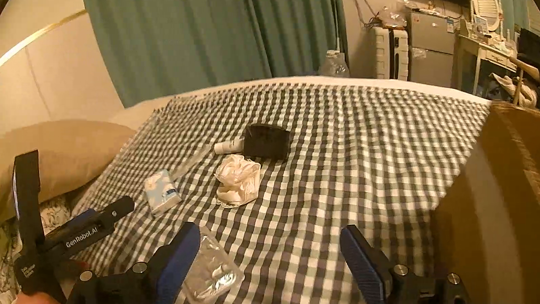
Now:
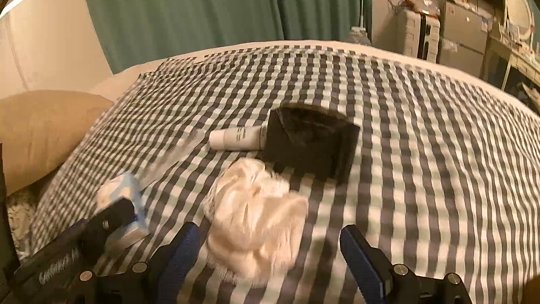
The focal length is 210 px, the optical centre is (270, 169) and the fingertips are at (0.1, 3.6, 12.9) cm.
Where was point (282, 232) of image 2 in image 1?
[249, 177]
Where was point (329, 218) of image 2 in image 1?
[276, 177]
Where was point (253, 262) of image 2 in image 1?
[237, 194]
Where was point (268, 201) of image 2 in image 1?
[244, 167]
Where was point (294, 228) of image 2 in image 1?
[255, 175]
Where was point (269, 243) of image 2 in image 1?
[244, 183]
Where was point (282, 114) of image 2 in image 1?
[250, 129]
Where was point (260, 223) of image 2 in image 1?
[240, 175]
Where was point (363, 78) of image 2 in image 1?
[307, 102]
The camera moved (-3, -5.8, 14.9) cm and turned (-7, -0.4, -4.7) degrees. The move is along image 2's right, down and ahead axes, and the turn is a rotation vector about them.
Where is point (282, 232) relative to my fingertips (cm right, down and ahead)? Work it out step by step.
Match in image 1: (249, 177)
Lens distortion: small
Without the rotation = (249, 177) rotated by (7, 0.4, 4.7) degrees = (251, 150)
Parallax in y = 150 - 232 = -82 px
Pixels from centre = 150 - 169 = -19 px
Depth = (focal length × move down - pixels from centre × move ahead) / parallax = (210 × (-5.8) - (-19) × 14.9) / (-82) = (-1218 - (-283.1)) / (-82) = -934.9 / (-82) = 11.4 cm
Right of the camera ≈ 0.6 cm
Down from the camera ≈ 3.6 cm
Offset = (right, down, depth) - fingertips = (0.6, 3.6, 11.4) - (0.1, 3.6, 12.9) = (0.5, 0.0, -1.5) cm
Between the fingers? yes
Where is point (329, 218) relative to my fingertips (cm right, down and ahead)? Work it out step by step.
Match in image 1: (276, 177)
Lens distortion: small
Without the rotation = (276, 177) rotated by (7, 0.4, 4.7) degrees = (278, 152)
Parallax in y = 152 - 218 = -66 px
Pixels from centre = 152 - 169 = -17 px
Depth = (focal length × move down - pixels from centre × move ahead) / parallax = (210 × (-5.8) - (-17) × 14.9) / (-66) = (-1218 - (-253.3)) / (-66) = -964.7 / (-66) = 14.6 cm
Right of the camera ≈ 4.3 cm
Down from the camera ≈ 3.6 cm
Offset = (right, down, depth) - fingertips = (4.3, 3.6, 14.6) - (0.1, 3.6, 12.9) = (4.2, 0.0, 1.7) cm
Between the fingers? no
